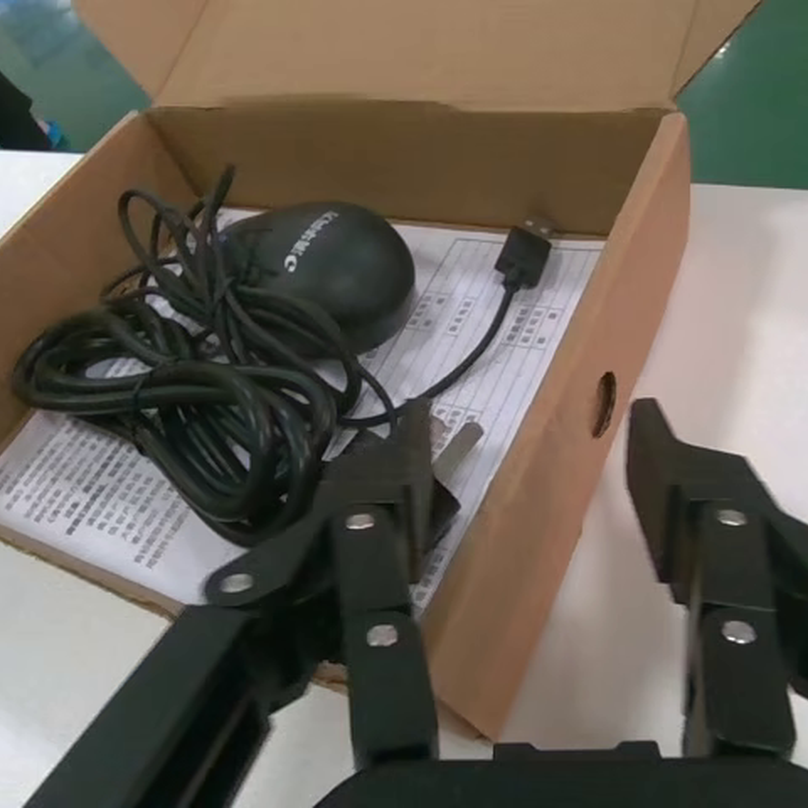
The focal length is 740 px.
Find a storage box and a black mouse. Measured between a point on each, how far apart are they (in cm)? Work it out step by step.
Storage box: at (441, 110), depth ≈ 24.2 cm
Black mouse: at (322, 248), depth ≈ 23.3 cm
Gap across the image ≈ 6.1 cm
Depth gap = 24.2 - 23.3 = 0.9 cm
Total distance = √(gap across the image² + depth gap²) = √(6.1² + 0.9²) = 6.2 cm
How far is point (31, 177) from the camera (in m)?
0.385
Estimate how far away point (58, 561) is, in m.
0.206
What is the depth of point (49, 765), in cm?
19.7
